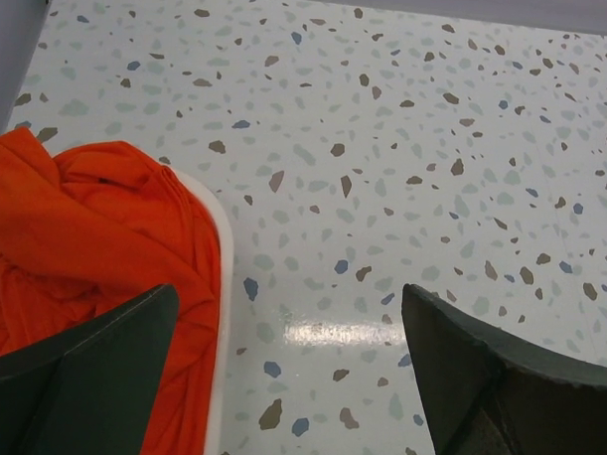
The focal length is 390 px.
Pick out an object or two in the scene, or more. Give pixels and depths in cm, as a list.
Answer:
- basket (224,275): 26.8 cm

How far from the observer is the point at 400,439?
1.051 ft

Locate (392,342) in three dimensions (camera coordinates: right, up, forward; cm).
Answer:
(8.2, -10.5, 35.2)

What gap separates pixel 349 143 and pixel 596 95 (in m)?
0.368

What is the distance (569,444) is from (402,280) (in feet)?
1.067

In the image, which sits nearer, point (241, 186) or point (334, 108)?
point (241, 186)

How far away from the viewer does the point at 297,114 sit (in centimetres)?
44.1

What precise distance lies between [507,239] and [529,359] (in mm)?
375

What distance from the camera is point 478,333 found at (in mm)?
94

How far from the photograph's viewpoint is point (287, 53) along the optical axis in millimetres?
477

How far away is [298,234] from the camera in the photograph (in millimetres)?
383

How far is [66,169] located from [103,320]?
0.206m

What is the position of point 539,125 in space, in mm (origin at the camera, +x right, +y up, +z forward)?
(299, 129, 481)

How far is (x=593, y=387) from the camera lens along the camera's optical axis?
0.168ft

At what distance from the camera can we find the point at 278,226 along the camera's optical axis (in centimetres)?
38.4

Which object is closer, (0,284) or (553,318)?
(0,284)

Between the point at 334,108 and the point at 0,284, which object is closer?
the point at 0,284

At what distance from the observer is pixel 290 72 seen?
46.6 centimetres
